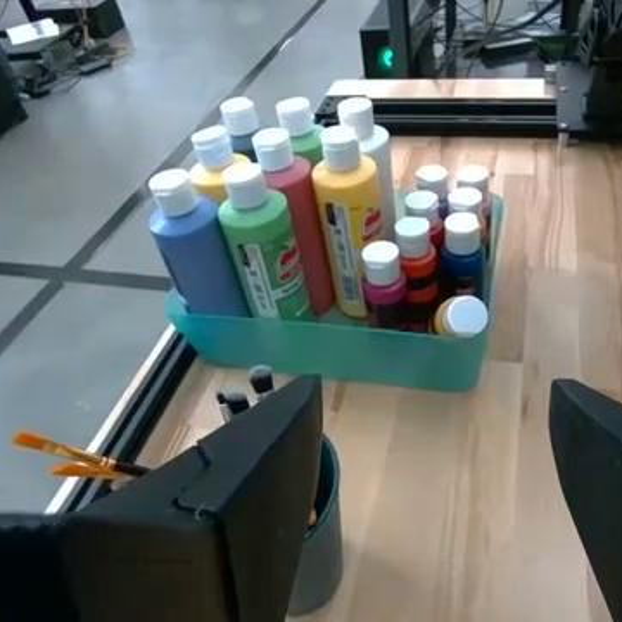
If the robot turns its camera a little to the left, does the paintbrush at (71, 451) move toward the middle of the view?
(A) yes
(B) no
A

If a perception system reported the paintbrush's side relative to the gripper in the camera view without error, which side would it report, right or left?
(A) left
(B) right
A

